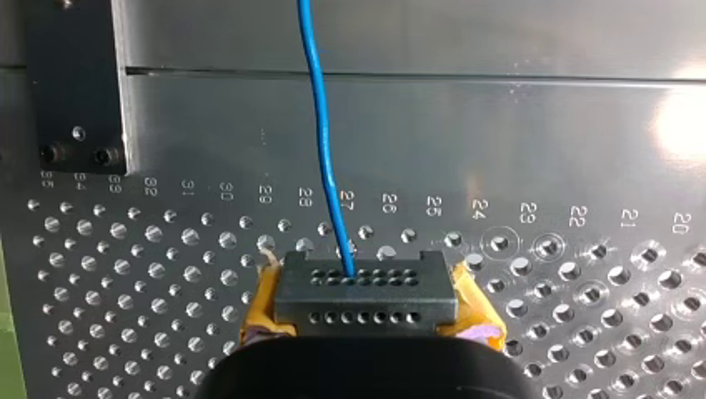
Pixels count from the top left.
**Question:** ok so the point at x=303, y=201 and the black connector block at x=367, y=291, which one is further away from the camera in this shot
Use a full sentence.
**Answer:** Between the point at x=303, y=201 and the black connector block at x=367, y=291, the object deeper in the scene is the point at x=303, y=201.

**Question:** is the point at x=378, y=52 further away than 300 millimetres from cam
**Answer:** No.

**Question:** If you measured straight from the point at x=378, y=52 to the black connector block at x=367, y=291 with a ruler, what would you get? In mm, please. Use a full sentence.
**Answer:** Between the point at x=378, y=52 and the black connector block at x=367, y=291, the distance is 129 millimetres.

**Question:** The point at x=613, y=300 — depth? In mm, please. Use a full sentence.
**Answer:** The photo places the point at x=613, y=300 at a depth of 218 millimetres.

